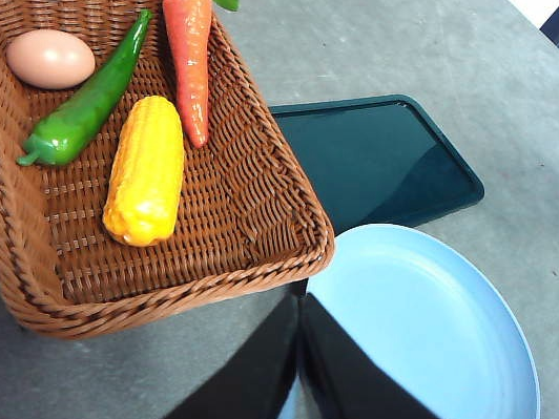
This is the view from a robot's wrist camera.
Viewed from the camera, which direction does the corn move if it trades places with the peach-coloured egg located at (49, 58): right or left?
left
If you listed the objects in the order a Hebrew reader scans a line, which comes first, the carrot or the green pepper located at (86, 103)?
the carrot
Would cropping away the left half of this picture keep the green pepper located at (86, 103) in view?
no
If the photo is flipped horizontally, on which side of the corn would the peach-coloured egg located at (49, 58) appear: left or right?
right
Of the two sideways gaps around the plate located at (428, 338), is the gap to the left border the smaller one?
no
